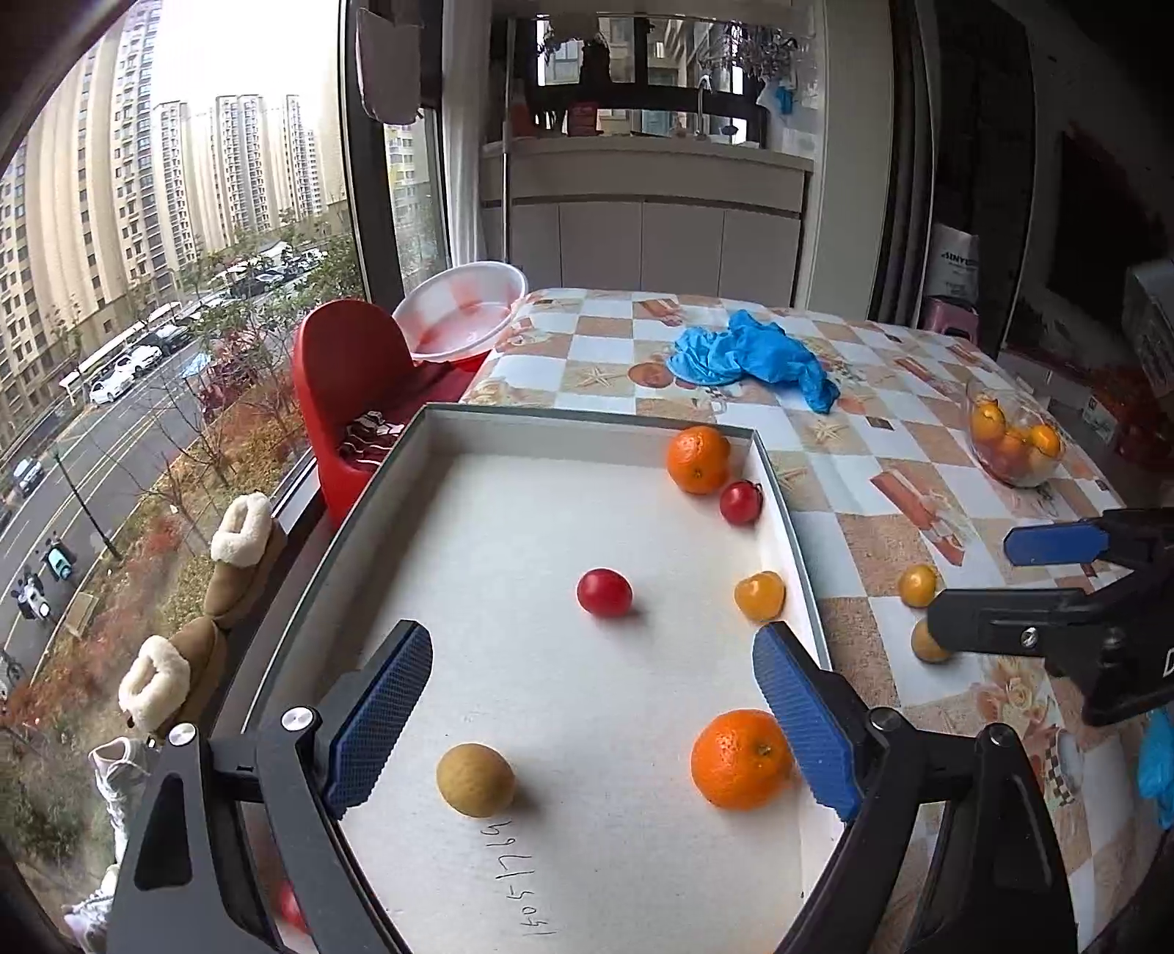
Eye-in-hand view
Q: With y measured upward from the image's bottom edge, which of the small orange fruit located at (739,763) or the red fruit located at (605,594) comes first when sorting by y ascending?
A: the small orange fruit
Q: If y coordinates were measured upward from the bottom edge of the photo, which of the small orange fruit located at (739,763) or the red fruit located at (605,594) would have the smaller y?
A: the small orange fruit
